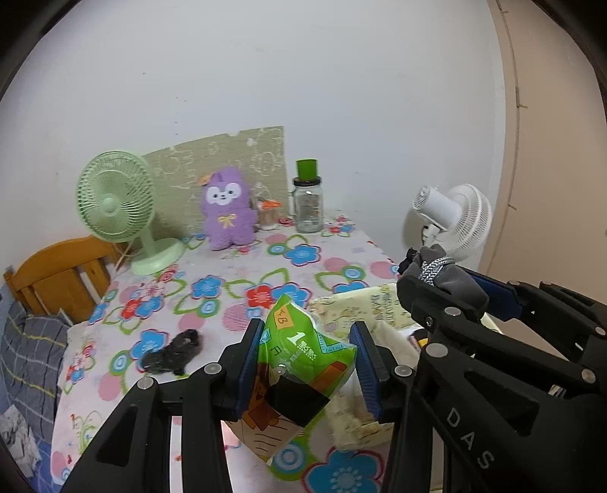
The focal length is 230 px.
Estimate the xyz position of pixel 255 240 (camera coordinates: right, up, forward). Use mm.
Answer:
(-131, 64, 598)

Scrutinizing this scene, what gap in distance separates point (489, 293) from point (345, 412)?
129 millimetres

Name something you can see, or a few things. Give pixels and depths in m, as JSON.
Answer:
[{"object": "green printed plastic tissue pack", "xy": [299, 364], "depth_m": 0.096}, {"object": "flower-printed tablecloth", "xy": [234, 272], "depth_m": 0.482}]

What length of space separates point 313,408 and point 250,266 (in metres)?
0.430

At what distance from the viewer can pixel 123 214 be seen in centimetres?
37.3

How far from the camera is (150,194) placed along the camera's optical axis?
1.307ft

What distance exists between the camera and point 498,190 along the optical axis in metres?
0.831

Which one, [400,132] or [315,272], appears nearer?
[315,272]

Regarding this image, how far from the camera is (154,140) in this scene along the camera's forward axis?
1.587 feet

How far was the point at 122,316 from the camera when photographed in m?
0.373

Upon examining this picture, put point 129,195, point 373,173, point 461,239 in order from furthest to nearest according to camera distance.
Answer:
1. point 373,173
2. point 461,239
3. point 129,195

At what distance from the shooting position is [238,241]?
56.8cm

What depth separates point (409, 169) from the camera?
0.730m

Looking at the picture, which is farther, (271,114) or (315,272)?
(271,114)

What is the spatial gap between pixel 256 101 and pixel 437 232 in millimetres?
696

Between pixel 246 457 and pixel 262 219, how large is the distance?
0.554m

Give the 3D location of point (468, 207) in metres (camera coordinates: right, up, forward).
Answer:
(0.522, 0.184, 0.602)

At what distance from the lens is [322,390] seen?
90 millimetres
